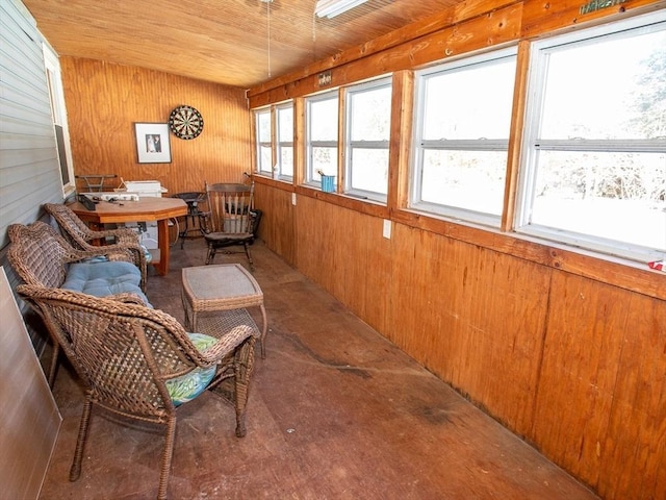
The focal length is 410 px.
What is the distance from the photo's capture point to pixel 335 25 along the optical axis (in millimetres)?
2805

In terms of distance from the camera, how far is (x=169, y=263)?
4.63 m

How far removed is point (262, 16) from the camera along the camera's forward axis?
9.48 feet

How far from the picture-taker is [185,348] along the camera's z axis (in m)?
1.45

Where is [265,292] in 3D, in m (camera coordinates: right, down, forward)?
(-0.63, 0.40, 3.92)

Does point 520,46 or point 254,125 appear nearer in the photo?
point 520,46

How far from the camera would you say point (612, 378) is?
1.60 meters

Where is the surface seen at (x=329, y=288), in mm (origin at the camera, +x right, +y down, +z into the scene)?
(-34, 356, 3891)

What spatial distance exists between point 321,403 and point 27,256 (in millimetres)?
1697

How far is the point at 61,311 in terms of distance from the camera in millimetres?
1493

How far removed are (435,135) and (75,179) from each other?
15.6 ft

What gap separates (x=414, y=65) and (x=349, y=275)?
5.58 feet

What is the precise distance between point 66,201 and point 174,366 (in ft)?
11.7

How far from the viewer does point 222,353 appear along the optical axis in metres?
1.59

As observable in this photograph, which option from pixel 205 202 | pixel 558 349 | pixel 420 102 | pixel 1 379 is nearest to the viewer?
pixel 1 379

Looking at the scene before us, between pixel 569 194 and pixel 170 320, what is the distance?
1712 millimetres

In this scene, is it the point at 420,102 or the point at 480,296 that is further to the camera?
the point at 420,102

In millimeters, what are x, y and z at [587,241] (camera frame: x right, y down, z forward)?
(1056, -37, 1721)

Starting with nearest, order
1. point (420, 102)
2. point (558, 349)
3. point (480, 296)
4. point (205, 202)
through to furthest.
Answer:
point (558, 349)
point (480, 296)
point (420, 102)
point (205, 202)

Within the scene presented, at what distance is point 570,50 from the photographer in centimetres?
176

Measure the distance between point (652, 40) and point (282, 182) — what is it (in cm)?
387

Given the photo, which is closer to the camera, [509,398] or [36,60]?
[509,398]

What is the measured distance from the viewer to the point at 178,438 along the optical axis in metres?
1.95
